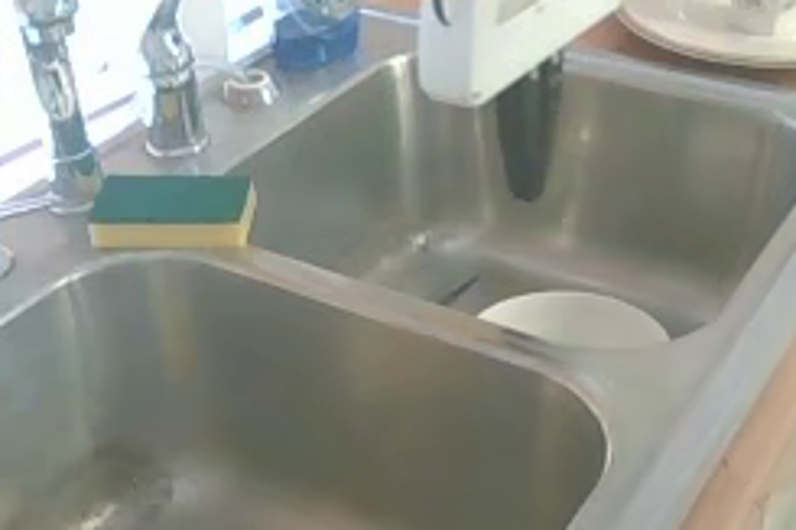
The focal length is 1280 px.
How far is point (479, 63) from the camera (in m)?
0.695
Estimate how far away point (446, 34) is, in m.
0.687
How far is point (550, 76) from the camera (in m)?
0.787
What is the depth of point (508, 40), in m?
0.716
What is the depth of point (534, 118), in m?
0.784
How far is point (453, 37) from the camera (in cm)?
68.6
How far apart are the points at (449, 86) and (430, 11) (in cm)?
4.2
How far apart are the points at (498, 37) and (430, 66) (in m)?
0.042
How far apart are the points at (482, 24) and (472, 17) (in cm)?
1.0
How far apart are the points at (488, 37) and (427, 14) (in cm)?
3.6
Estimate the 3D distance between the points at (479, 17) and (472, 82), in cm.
3.5
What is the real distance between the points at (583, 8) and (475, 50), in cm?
12.7
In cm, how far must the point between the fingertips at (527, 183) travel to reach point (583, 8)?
11.7
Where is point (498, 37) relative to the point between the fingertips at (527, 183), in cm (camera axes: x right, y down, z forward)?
-2.8, -7.3, -11.9
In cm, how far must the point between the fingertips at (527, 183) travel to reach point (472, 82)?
14.4
